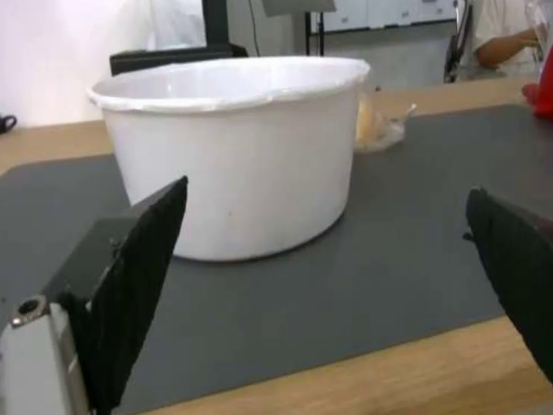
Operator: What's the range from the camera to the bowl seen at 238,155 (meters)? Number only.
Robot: 0.242
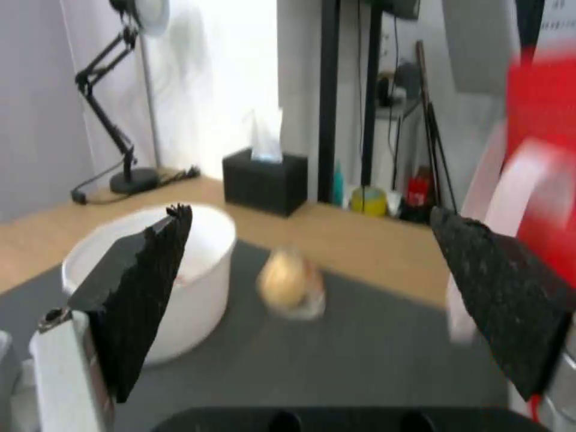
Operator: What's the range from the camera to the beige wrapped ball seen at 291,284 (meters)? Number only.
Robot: 0.468
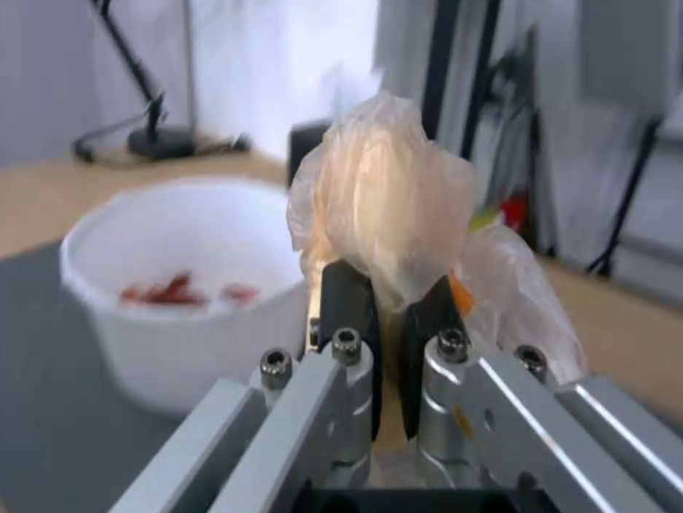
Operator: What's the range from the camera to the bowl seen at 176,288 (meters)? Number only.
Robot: 0.431
